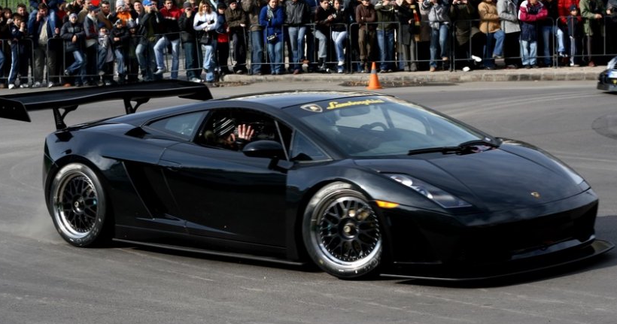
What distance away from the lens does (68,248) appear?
901 centimetres

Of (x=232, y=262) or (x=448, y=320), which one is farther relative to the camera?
(x=232, y=262)

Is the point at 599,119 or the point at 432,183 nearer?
the point at 432,183

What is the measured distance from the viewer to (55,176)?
9.27m

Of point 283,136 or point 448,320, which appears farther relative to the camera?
point 283,136

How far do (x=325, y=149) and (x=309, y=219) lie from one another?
0.52m

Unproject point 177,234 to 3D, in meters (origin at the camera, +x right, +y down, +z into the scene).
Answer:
(-0.96, 0.54, 8.45)

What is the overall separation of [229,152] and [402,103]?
148cm

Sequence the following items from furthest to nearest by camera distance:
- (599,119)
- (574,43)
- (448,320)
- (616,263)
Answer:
(574,43) → (599,119) → (616,263) → (448,320)

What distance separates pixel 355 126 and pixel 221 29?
16897 mm

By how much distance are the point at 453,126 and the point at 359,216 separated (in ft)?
5.12

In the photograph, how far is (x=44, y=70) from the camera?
2557cm

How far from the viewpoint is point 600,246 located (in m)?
7.85

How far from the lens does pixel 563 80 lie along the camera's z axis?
22873 mm

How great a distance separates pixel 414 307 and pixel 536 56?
17.6m

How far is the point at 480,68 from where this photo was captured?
24434mm

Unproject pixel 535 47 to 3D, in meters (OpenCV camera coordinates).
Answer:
(4.68, -2.36, 23.51)

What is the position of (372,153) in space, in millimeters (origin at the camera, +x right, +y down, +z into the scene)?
(433, -56, 7783)

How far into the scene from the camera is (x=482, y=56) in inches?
953

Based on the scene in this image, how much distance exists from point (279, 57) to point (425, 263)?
695 inches

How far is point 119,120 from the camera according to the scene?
9.28m

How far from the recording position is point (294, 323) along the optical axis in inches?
254

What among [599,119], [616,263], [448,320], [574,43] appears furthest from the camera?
[574,43]
